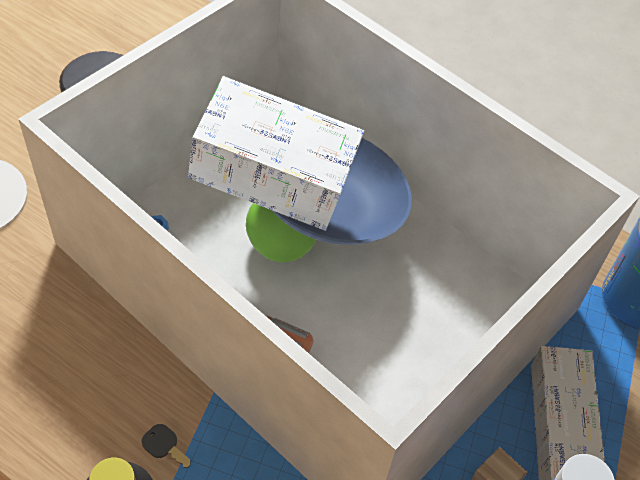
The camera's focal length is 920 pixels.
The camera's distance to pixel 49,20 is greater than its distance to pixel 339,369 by 25 cm.
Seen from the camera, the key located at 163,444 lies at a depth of 76 cm.
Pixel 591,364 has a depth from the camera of 79 cm.
